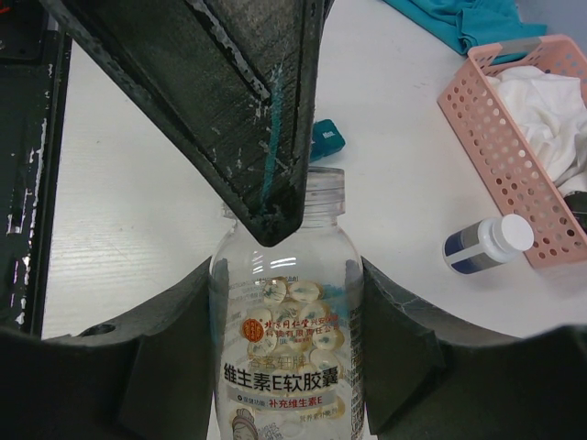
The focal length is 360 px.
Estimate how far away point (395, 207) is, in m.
0.429
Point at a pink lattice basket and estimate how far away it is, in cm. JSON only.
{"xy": [518, 183], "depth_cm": 43.3}
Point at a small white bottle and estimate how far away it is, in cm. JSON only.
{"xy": [492, 242], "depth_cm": 35.9}
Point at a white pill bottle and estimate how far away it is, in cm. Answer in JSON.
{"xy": [286, 300], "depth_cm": 9.5}
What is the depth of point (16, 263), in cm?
30.5
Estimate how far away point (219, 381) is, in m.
0.107
